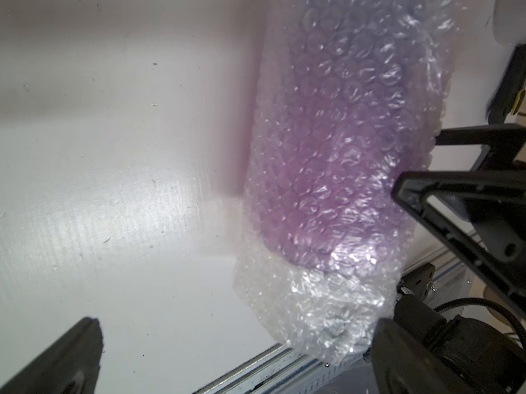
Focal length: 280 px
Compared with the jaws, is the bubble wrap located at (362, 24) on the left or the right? right
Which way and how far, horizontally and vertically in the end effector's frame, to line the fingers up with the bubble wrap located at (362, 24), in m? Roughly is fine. right 0.06 / up 0.09
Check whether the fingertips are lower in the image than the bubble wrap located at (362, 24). yes
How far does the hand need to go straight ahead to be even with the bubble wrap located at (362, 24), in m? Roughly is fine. 0.10
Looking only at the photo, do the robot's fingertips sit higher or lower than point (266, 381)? higher
